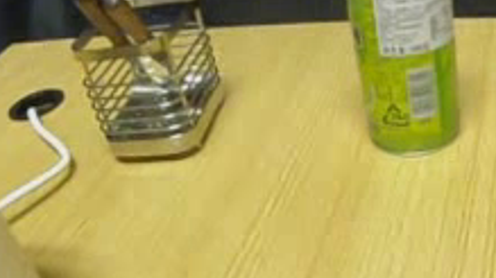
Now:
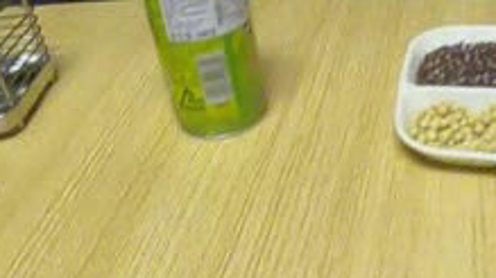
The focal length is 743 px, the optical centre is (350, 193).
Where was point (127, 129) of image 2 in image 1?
[317, 148]
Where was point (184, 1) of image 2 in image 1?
[401, 14]
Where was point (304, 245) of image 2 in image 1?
out of view
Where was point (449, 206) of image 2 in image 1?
out of view
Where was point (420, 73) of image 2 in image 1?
out of view
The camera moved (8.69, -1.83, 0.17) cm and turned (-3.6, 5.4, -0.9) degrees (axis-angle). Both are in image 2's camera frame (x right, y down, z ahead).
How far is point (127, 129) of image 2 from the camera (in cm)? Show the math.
Same point in image 1: (317, 148)
Lens distortion: too large to triangulate
Depth ≈ 50.4 cm
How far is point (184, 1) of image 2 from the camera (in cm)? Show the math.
Same point in image 1: (401, 14)
Lens distortion: too large to triangulate
Depth ≈ 41.3 cm
